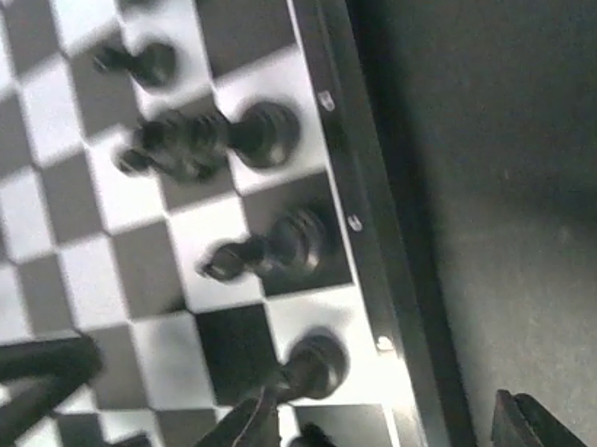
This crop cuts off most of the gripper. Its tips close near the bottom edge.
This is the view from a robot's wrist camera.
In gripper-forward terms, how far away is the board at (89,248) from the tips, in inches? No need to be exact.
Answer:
4in
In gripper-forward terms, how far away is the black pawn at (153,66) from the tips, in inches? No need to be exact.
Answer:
4in
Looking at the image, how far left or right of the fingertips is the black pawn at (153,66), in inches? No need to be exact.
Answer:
Left by 3in
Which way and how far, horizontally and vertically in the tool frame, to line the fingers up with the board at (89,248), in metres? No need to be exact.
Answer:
Left by 0.10m, down by 0.02m
